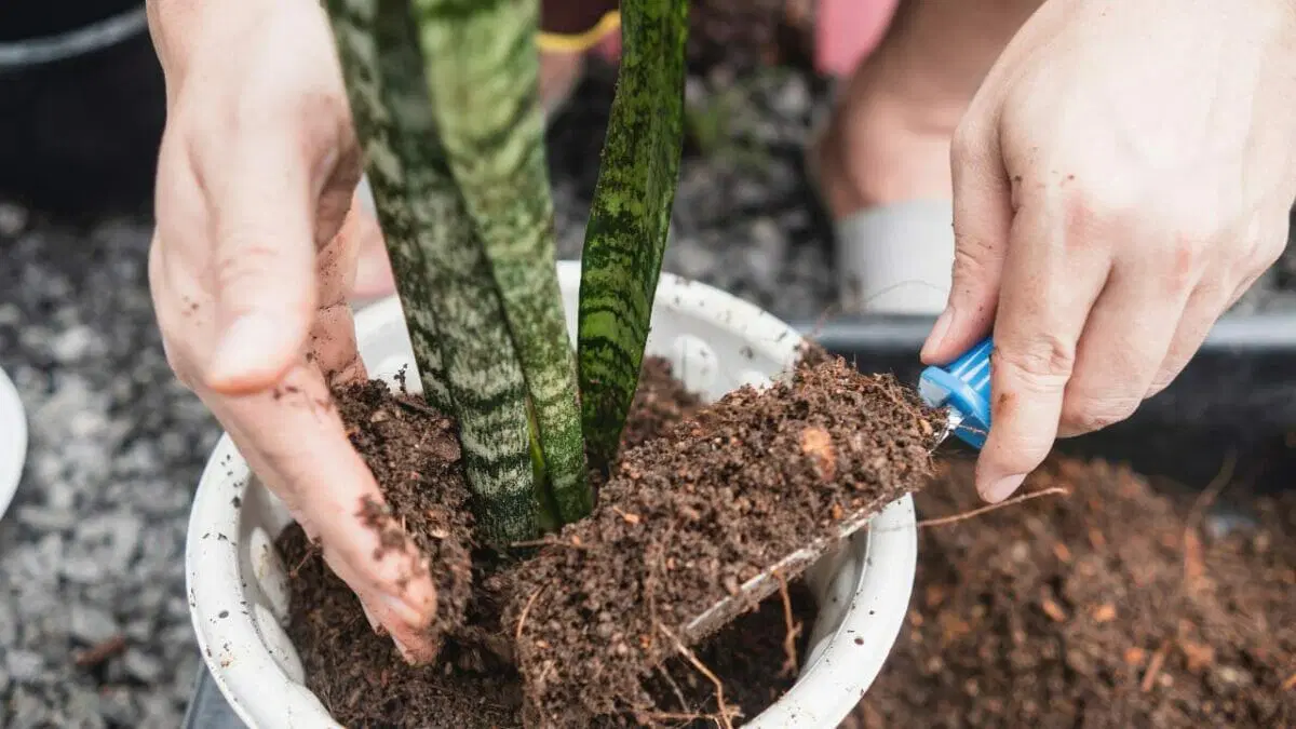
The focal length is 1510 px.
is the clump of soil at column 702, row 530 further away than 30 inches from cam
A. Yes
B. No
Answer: B
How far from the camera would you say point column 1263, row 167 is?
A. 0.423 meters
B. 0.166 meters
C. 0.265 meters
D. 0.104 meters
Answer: A
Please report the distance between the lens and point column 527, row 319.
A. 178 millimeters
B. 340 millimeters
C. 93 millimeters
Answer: B
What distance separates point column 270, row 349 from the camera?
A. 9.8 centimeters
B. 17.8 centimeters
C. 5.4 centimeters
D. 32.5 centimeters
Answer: D
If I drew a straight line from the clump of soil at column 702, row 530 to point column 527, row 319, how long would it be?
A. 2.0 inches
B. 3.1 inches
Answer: B
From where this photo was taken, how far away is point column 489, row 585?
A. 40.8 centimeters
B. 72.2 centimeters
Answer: A
